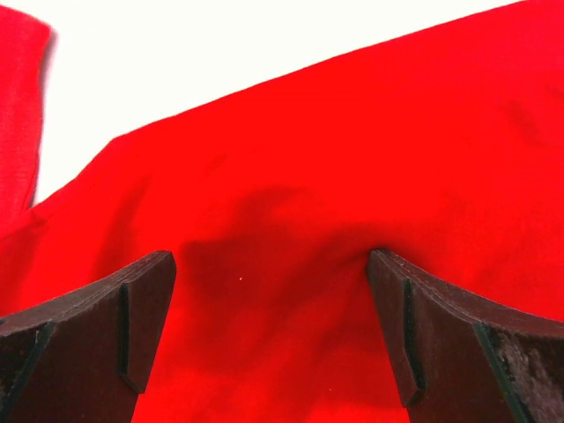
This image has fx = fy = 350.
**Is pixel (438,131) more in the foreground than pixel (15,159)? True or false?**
true

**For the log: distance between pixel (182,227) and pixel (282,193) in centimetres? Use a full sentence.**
In the real scene, pixel (182,227) and pixel (282,193) are separated by 5cm, point to point.

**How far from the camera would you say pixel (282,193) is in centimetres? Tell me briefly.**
The z-distance from the camera to pixel (282,193) is 14cm.

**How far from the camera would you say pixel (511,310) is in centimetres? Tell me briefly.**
In this image, the depth of pixel (511,310) is roughly 8cm.

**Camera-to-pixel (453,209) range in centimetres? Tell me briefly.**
The distance between the lens and pixel (453,209) is 14cm.

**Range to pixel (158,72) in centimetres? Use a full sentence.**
From the look of it, pixel (158,72) is 17cm from the camera.

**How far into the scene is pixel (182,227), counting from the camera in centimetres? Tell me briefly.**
The camera is separated from pixel (182,227) by 15cm.

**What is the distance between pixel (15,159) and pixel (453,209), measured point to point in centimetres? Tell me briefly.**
The Euclidean distance from pixel (15,159) to pixel (453,209) measures 20cm.

